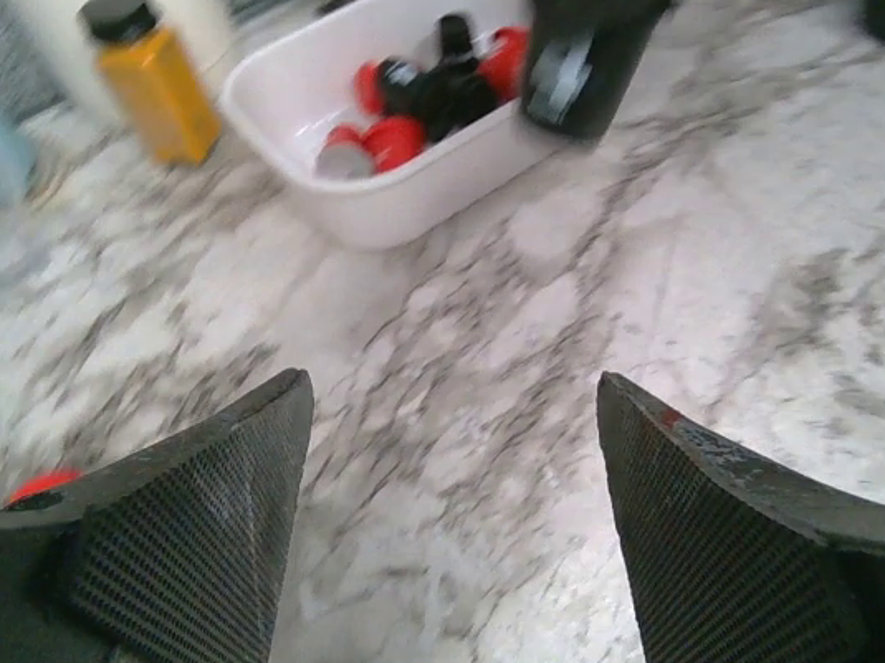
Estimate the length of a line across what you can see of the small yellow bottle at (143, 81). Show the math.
True span ≈ 4.9 cm
Opposite edges: (117, 95), (188, 59)
Span in pixels = √((188 − 117)² + (95 − 59)²) = 80 px
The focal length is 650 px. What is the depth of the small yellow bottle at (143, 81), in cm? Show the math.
Depth = focal length × true span / span in pixels = 650 × 4.9 / 80 = 39.8 cm
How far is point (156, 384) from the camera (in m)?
0.338
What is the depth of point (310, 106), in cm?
44.0
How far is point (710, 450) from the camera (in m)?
0.096
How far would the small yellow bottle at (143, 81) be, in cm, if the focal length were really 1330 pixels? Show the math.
Depth = focal length × true span / span in pixels = 1330 × 4.9 / 80 = 81.5 cm
